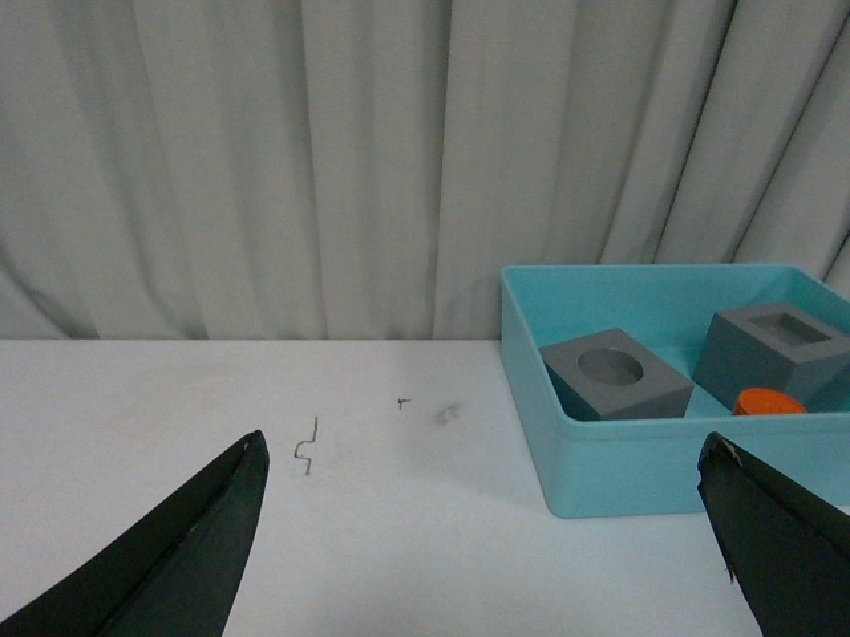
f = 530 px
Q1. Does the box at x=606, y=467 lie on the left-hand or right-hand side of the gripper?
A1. right

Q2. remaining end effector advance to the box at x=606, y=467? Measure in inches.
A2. 7.4

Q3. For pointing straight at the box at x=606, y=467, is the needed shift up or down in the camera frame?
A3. down

